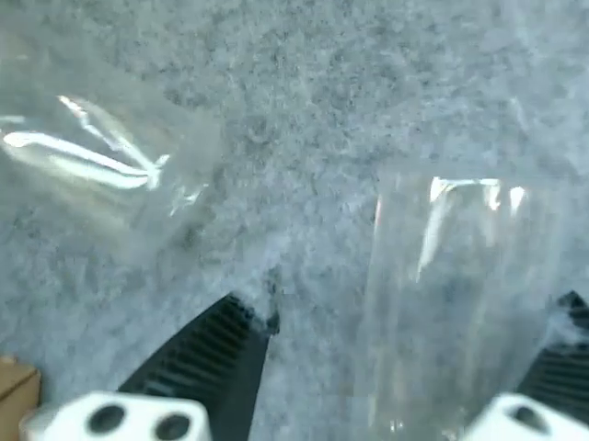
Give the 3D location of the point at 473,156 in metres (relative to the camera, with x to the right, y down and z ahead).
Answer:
(0.050, -0.018, 0.116)

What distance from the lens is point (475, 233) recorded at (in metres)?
0.119

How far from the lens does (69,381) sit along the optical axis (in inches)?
5.64

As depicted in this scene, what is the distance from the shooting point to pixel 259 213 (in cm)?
12.6

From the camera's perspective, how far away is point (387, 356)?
0.128 meters

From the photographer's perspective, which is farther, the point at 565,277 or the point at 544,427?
the point at 565,277

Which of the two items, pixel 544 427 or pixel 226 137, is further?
pixel 226 137

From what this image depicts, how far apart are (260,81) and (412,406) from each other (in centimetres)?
10.9

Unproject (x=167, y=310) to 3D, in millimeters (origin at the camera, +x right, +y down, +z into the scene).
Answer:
(-41, 30, 135)

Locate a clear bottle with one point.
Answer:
(459, 276)

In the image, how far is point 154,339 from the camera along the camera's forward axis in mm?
137

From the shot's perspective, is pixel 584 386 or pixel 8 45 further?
pixel 8 45

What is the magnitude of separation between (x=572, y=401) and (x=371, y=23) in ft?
0.326

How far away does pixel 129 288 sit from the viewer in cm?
13.5

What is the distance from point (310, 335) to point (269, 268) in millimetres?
25

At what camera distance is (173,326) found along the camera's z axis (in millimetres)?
135

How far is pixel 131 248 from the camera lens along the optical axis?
0.435ft
